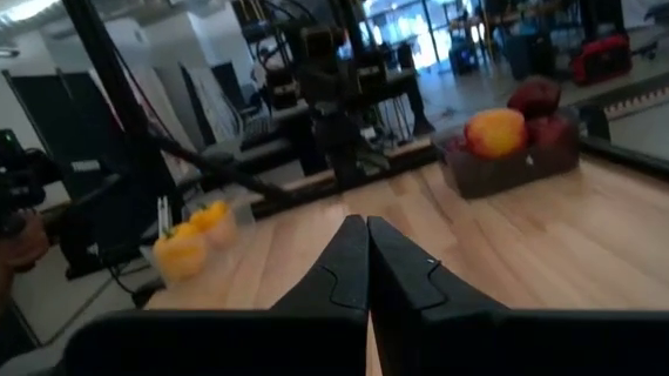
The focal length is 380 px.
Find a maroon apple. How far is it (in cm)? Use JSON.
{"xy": [534, 99], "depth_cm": 56.4}
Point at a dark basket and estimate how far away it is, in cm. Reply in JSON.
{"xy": [480, 176], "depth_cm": 55.2}
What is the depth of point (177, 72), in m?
4.913
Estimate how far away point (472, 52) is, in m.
4.752
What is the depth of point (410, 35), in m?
4.723
